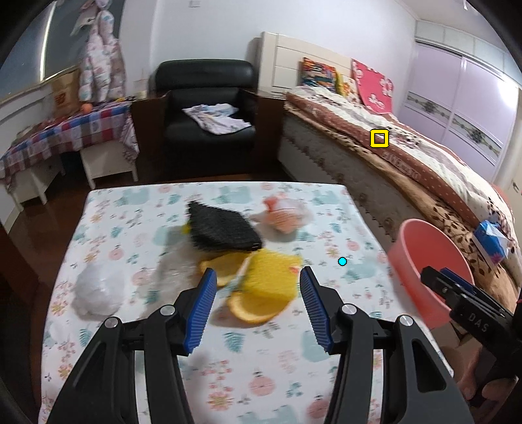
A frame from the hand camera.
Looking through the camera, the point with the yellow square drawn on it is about 0.66 m away.
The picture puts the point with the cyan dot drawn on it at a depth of 0.27 m.
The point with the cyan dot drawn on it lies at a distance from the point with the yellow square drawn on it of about 0.67 m.
